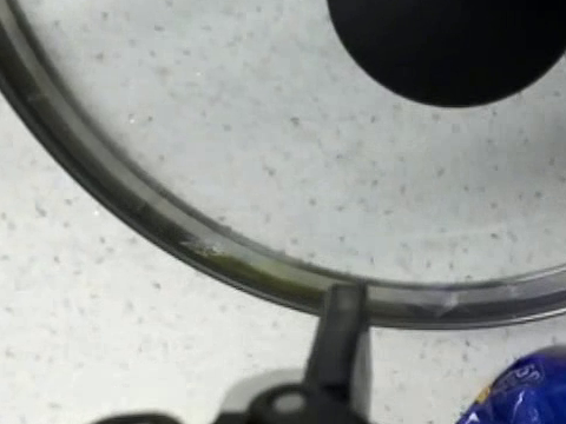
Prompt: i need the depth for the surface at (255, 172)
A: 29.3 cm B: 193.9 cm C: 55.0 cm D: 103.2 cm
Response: A

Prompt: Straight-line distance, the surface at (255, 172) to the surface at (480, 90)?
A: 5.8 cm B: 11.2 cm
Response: B

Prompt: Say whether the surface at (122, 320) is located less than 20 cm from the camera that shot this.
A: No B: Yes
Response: A

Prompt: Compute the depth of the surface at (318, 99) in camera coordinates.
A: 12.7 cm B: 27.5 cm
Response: B

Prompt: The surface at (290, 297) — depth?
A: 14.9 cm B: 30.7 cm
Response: B

